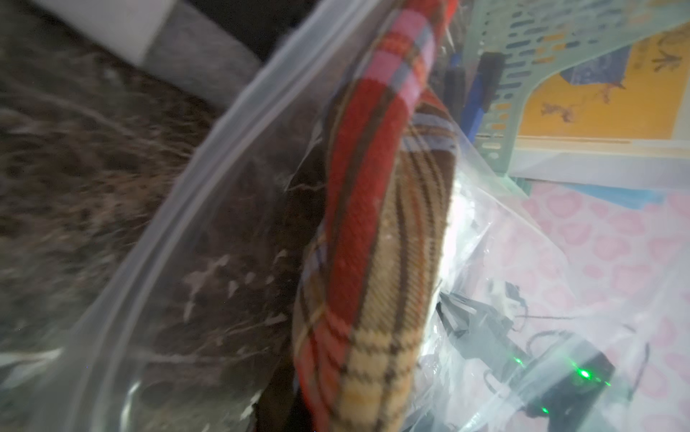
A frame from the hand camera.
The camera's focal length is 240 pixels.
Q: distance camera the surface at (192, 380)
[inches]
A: 6.2in
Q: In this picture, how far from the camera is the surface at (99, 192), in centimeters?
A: 10.8cm
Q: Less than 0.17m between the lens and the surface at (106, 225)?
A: yes
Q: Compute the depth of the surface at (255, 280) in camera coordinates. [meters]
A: 0.177m
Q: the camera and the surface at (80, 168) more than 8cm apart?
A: yes
